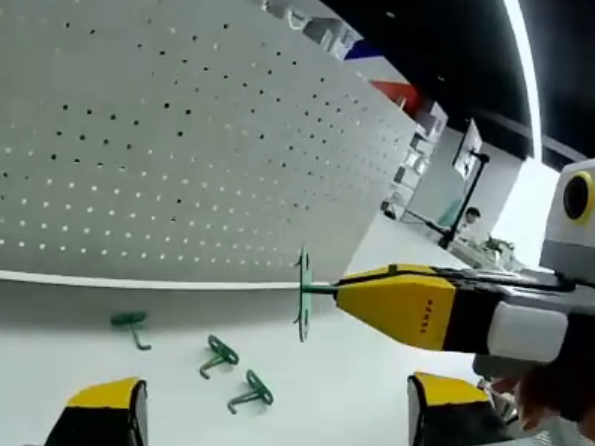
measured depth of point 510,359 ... 104 millimeters
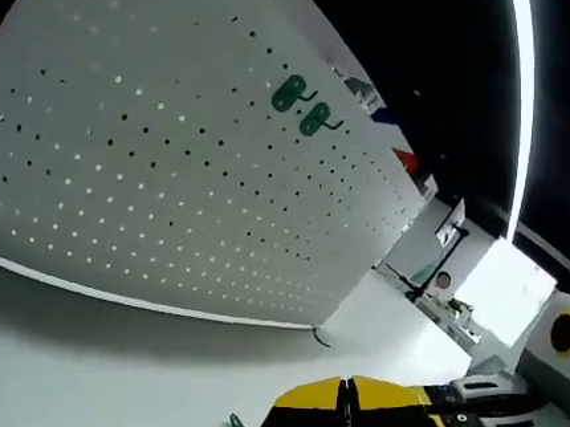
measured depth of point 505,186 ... 3131 millimeters
